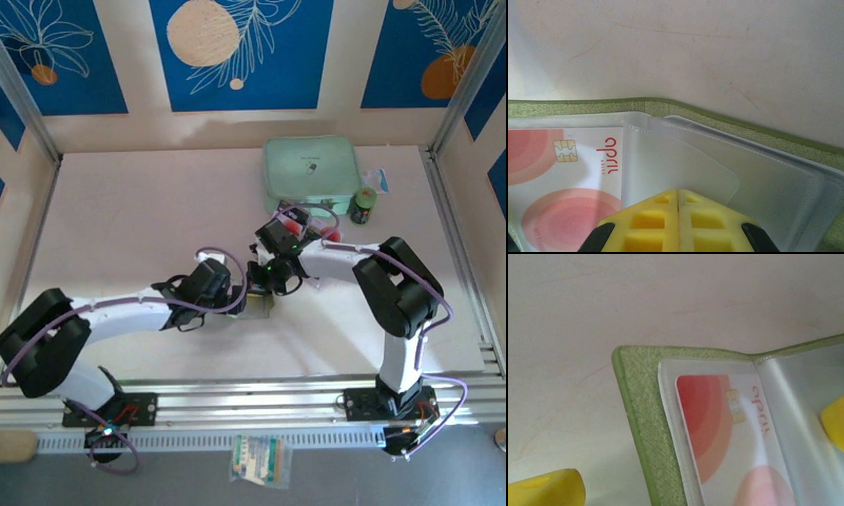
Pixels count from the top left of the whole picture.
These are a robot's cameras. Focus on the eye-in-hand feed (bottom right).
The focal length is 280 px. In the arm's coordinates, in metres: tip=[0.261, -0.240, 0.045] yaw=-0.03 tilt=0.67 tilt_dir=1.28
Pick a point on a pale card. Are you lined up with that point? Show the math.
Pale card: at (721, 444)
Spot straight below the gripper: (720, 482)
Gap right in the image ≈ -0.003 m
Gap up in the image ≈ 0.014 m
Image right, in the arm's axes = (cos(yaw), sin(yaw)) = (cos(-0.03), sin(-0.03)) = (1.000, -0.030)
Image up, in the arm's axes = (-sin(yaw), cos(yaw)) = (0.030, 1.000)
Move = gap right × image right + gap up × image up = -0.003 × (1.000, -0.030) + 0.014 × (0.030, 1.000) = (-0.003, 0.014) m
Target = tip + move = (0.261, -0.240) + (-0.003, 0.014) = (0.258, -0.226) m
Distance to move = √((-0.003)² + 0.014²) = 0.014 m
Lined up (within 0.02 m)? 0.014 < 0.02, so yes
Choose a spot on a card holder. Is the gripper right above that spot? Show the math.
Card holder: at (642, 436)
Spot straight below the gripper: (720, 482)
Gap right in the image ≈ -0.023 m
Gap up in the image ≈ 0.016 m
Image right, in the arm's axes = (cos(yaw), sin(yaw)) = (cos(-0.03), sin(-0.03)) = (1.000, -0.030)
Image up, in the arm's axes = (-sin(yaw), cos(yaw)) = (0.030, 1.000)
Move = gap right × image right + gap up × image up = -0.023 × (1.000, -0.030) + 0.016 × (0.030, 1.000) = (-0.023, 0.017) m
Target = tip + move = (0.261, -0.240) + (-0.023, 0.017) = (0.238, -0.223) m
Distance to move = √((-0.023)² + 0.017²) = 0.029 m
Lined up (within 0.02 m)? 0.029 ≥ 0.02, so no
